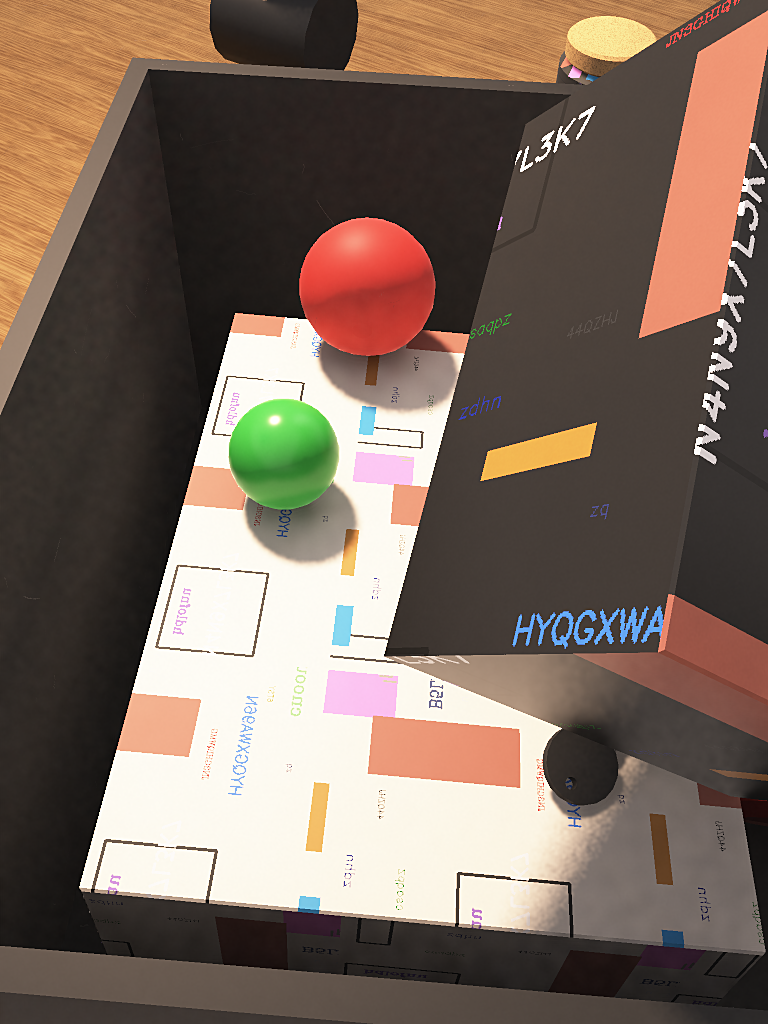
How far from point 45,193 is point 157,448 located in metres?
1.454

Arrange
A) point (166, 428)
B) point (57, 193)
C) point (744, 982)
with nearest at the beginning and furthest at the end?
point (744, 982), point (166, 428), point (57, 193)

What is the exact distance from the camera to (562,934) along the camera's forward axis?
0.307m

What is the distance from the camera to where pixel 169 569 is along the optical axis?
388 millimetres

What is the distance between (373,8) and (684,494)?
92.19 inches

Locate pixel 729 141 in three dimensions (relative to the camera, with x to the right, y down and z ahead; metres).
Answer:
(0.079, -0.085, 0.238)

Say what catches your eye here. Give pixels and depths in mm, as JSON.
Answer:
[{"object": "ball", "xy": [283, 453], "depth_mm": 381}]

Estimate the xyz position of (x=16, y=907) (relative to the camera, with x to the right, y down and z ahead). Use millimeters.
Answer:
(-135, 145, 382)

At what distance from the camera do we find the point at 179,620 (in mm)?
373

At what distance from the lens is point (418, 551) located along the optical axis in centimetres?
27.7

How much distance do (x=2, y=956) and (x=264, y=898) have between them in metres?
0.094

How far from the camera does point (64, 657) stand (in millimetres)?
416

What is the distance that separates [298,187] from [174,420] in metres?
0.144

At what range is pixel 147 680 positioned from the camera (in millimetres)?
356

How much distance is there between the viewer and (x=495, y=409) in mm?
274

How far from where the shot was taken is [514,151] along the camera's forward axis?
492 millimetres

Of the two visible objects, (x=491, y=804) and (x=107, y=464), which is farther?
(x=107, y=464)

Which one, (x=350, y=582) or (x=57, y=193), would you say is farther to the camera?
(x=57, y=193)
